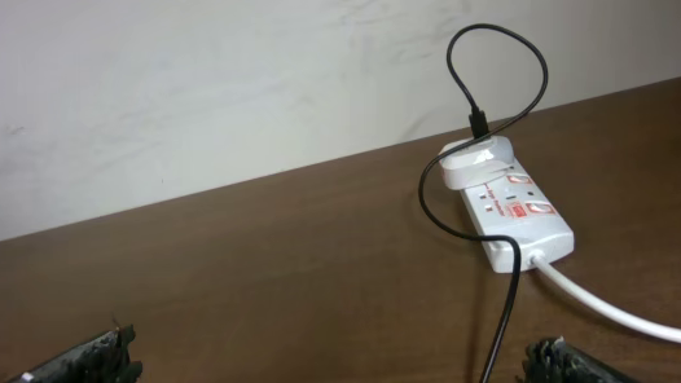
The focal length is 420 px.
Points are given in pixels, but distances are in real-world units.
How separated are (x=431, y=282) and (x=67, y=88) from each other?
1.878ft

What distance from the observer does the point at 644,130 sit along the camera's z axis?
0.470 meters

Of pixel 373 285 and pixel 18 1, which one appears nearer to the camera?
pixel 373 285

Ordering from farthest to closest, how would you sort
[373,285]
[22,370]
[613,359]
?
[22,370] → [373,285] → [613,359]

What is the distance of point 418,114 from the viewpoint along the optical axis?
0.600 metres

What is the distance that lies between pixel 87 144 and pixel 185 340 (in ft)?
1.367

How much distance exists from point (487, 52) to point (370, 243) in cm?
31.4

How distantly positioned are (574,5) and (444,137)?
22.1cm

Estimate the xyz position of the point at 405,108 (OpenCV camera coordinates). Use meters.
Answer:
(0.092, -0.117, 0.596)

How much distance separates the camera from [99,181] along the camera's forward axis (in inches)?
26.27

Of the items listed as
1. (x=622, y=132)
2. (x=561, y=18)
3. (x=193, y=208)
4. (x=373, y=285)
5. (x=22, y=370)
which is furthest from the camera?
(x=193, y=208)

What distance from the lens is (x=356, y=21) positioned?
1.781 feet

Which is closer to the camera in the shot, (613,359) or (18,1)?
(613,359)

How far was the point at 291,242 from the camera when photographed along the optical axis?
1.533 ft

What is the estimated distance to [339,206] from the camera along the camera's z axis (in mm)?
509

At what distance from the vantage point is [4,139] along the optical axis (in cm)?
63.6

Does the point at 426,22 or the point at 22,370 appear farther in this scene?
the point at 426,22

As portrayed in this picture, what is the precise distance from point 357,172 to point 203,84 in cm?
24.8

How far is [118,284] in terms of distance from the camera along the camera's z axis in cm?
49.3

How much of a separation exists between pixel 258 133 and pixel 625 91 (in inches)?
20.02

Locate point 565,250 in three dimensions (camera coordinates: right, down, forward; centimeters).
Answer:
(17.6, 4.6, 33.0)

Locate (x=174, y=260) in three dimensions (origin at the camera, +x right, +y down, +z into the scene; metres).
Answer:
(-0.202, 0.084, 0.505)

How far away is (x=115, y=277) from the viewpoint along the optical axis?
0.506 m
